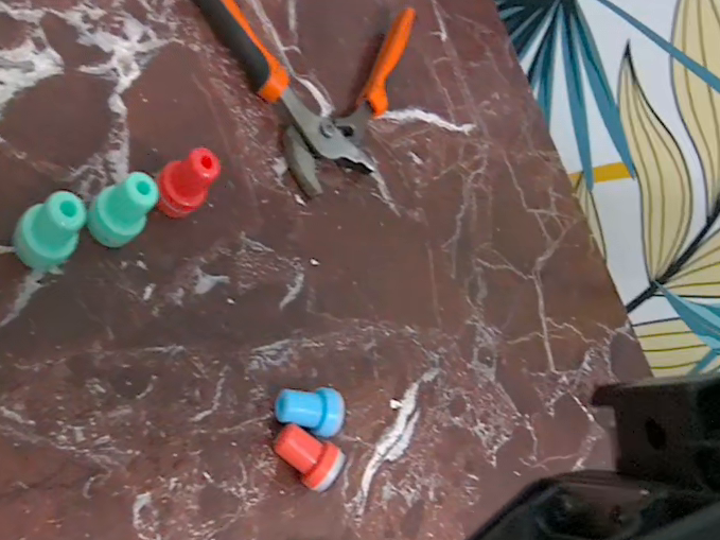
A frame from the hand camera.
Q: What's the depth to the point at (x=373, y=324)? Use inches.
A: around 18.9 in
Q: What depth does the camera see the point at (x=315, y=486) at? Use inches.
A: around 14.8 in
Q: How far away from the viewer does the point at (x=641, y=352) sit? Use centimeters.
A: around 72.5 cm
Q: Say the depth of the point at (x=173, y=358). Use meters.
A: around 0.364 m
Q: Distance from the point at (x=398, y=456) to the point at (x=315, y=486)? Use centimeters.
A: around 8.9 cm
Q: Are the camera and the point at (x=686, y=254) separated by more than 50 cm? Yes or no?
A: yes
